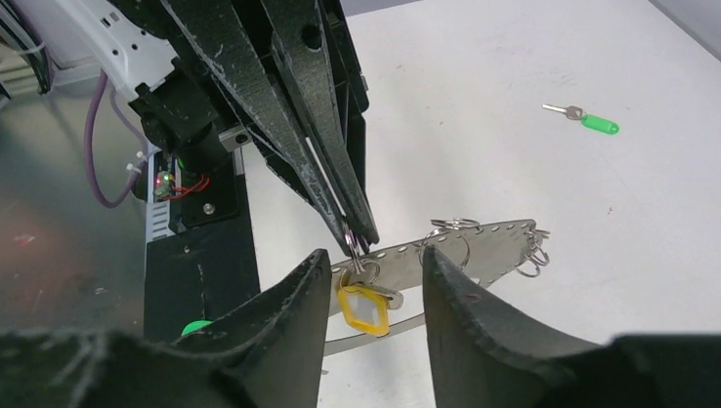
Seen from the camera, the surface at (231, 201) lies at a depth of 0.53 m.
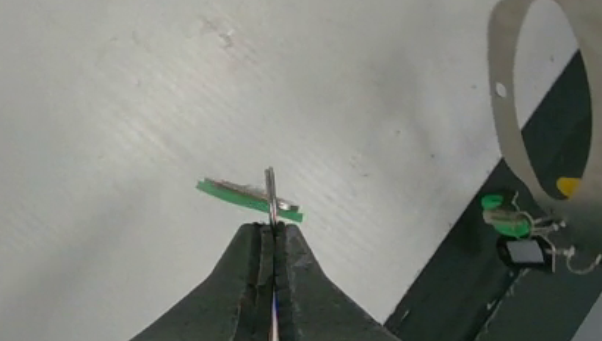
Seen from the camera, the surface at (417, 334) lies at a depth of 0.42 m.
